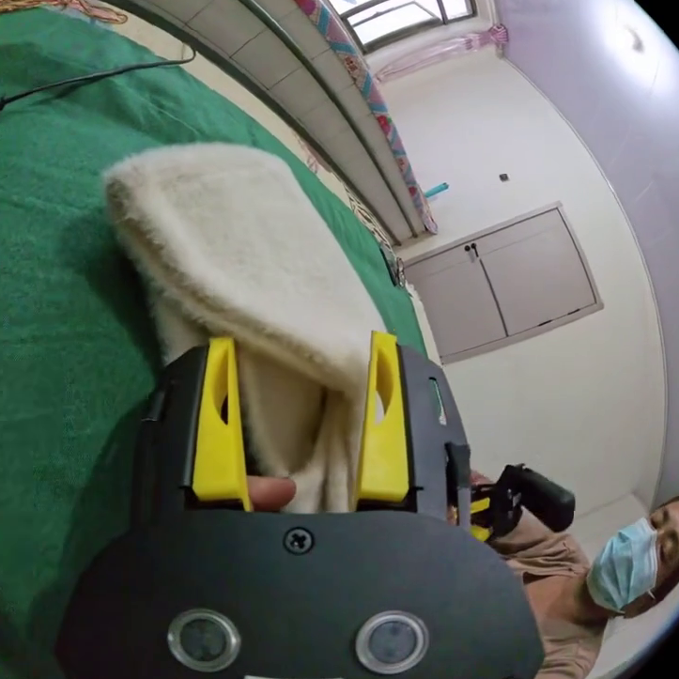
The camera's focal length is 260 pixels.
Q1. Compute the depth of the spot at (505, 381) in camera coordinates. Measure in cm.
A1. 218.5 cm

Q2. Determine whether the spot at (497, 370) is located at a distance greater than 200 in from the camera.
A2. no

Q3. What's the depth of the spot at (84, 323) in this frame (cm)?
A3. 8.9 cm

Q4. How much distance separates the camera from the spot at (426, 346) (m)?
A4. 1.062 m

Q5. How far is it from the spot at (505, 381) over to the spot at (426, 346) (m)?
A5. 1.674 m

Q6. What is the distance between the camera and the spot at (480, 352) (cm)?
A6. 228.8 cm

